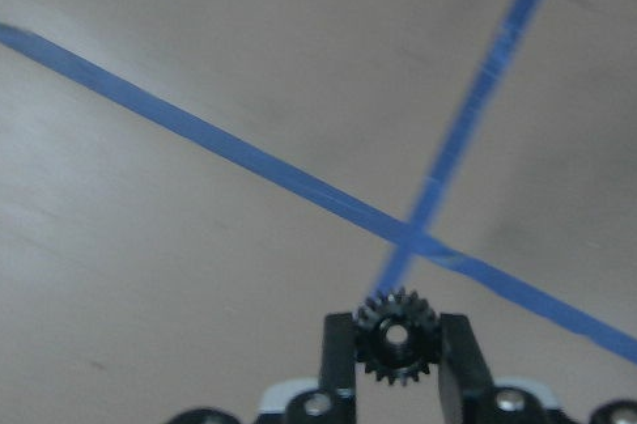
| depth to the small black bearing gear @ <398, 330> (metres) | 0.153 |
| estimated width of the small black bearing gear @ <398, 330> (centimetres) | 2.0 |
